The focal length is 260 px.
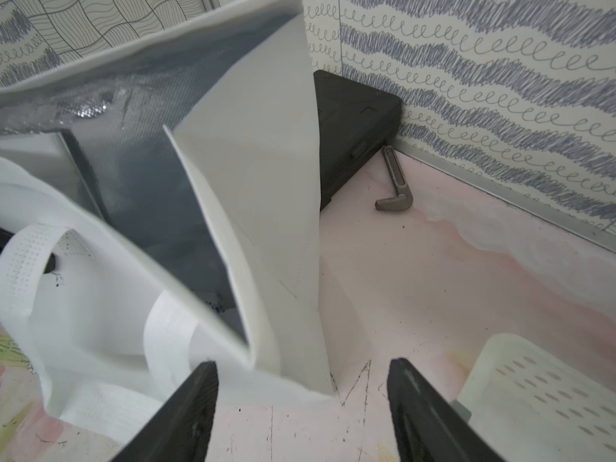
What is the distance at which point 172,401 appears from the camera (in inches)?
2.85

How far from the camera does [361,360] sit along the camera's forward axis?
283 millimetres

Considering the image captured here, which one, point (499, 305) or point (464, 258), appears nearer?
point (499, 305)

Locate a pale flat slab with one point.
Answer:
(22, 154)

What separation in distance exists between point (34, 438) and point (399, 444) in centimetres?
43.3

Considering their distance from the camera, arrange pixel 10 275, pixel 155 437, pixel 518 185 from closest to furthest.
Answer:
pixel 155 437
pixel 10 275
pixel 518 185

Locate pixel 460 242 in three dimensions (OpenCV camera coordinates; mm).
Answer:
(191, 13, 332)

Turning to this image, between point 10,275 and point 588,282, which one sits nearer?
point 10,275

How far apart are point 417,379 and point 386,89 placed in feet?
1.417

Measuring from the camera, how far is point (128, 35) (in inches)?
20.87

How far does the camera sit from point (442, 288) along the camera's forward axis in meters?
0.308

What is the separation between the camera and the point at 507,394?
0.805 ft

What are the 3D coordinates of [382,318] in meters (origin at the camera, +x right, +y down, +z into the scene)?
(0.085, 0.093, 0.301)

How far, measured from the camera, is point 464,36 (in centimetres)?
29.9

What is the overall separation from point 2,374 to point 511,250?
0.675m

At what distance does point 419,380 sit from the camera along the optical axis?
0.081 metres

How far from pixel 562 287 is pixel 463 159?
7.80 inches

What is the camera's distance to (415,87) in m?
0.380
